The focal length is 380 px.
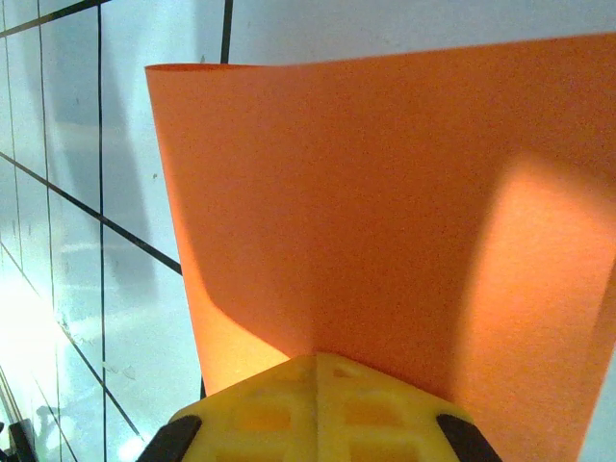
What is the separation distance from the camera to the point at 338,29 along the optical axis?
0.270 feet

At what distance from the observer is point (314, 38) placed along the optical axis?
8.7 centimetres

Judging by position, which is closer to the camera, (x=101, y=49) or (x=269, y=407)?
(x=269, y=407)

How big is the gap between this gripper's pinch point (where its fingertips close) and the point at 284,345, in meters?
0.012

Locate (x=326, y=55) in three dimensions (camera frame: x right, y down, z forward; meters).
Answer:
(0.004, -0.040, 0.085)

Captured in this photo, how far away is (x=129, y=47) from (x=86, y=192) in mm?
88

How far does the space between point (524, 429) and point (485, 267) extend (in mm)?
30

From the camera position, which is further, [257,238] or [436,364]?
[257,238]

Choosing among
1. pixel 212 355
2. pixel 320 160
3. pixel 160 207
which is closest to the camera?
pixel 320 160

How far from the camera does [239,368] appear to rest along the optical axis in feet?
0.379

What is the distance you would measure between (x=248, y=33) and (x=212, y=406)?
92mm

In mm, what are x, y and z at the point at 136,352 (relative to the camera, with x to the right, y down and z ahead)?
(-82, 56, 180)

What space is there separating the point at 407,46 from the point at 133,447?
22.1cm

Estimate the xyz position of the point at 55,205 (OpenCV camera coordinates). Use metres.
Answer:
(-0.167, -0.020, 0.249)

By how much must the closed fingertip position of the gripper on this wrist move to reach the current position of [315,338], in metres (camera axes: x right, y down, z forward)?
(0.000, -0.009, 0.000)

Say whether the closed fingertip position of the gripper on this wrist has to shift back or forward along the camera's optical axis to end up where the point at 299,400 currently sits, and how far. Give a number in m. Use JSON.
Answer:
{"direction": "back", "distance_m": 0.025}

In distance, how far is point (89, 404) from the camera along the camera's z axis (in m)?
0.242

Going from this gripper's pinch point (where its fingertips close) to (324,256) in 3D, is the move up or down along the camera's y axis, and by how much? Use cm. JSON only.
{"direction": "up", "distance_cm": 3.0}

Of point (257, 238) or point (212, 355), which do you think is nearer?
point (257, 238)

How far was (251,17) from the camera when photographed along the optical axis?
101 mm

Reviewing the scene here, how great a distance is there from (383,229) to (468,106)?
0.088 ft

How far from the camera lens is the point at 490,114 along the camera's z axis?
61mm

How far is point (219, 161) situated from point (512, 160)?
2.98 inches

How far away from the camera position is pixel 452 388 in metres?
0.073

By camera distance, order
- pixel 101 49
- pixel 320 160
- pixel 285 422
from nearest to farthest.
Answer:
pixel 285 422 < pixel 320 160 < pixel 101 49

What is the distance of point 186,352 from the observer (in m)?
0.145

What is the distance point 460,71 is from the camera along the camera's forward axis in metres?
0.063
